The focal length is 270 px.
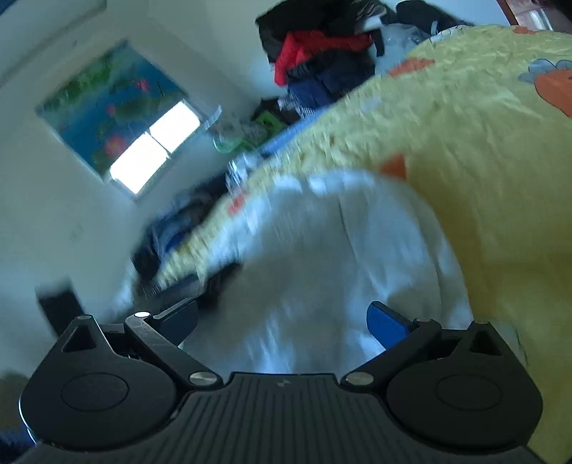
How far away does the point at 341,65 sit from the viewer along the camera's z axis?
1.173 meters

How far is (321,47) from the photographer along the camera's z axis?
1151mm

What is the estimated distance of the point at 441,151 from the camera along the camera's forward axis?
0.716 feet

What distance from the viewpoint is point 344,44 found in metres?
1.144

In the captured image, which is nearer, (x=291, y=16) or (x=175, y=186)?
(x=291, y=16)

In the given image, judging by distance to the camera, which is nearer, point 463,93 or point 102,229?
point 463,93

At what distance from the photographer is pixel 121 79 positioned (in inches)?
74.44

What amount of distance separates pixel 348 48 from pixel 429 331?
155.9 cm

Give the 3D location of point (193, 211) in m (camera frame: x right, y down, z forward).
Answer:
(-0.316, -0.097, 0.886)

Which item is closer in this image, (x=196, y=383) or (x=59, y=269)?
(x=196, y=383)

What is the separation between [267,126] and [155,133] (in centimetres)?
106.4

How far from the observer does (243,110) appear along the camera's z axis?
2.598 m

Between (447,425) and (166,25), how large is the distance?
11.454 feet

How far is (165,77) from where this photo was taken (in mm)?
2143

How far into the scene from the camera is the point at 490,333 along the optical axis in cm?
6.6

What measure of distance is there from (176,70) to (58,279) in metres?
2.323

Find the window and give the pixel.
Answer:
(154, 146)

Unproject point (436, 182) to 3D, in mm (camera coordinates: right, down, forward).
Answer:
(135, -51, 203)
